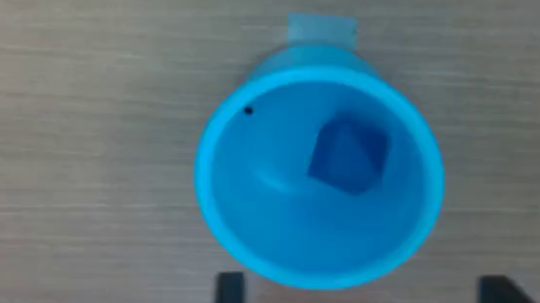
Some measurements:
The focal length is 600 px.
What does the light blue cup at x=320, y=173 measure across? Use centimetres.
9.7 centimetres.

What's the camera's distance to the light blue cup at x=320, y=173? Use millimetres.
302 millimetres.

